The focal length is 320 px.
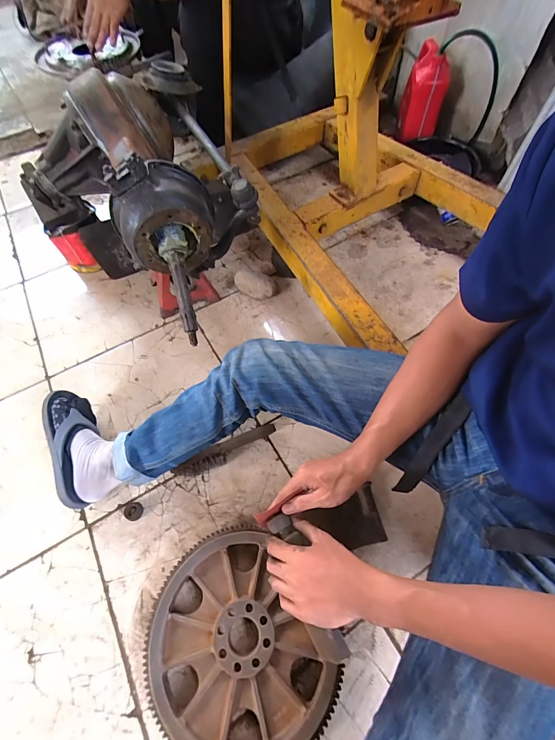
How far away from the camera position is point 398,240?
3.331 feet

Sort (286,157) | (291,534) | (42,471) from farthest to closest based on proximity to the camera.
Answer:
(286,157) → (42,471) → (291,534)

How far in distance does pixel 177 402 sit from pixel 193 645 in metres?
0.40

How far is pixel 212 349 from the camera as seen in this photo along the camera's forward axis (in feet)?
2.80

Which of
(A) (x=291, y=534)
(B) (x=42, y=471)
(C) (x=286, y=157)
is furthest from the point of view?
(C) (x=286, y=157)

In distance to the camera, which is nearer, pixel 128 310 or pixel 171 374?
pixel 171 374

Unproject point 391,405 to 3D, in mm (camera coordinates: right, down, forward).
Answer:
(152, 48, 427)

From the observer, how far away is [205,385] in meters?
0.57

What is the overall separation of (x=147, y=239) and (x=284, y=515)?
0.51 meters

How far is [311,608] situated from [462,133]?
4.887ft

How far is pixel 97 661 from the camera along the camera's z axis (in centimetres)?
54.3

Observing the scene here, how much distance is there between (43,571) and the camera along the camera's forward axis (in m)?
0.61

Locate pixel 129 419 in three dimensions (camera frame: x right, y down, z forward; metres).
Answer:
(-0.353, 0.118, 0.760)

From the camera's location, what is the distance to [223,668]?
50.0 centimetres

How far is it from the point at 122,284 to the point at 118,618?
2.737 feet

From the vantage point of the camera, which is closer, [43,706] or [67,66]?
[43,706]

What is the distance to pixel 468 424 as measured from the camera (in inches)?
16.10

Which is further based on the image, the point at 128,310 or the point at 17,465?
the point at 128,310

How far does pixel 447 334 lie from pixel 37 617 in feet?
2.72

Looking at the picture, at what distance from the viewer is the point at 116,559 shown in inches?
24.27

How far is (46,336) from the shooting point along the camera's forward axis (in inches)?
34.73

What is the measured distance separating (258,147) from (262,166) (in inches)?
4.41

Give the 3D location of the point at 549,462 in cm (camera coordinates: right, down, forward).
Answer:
(26.0, 8.9, 30.5)
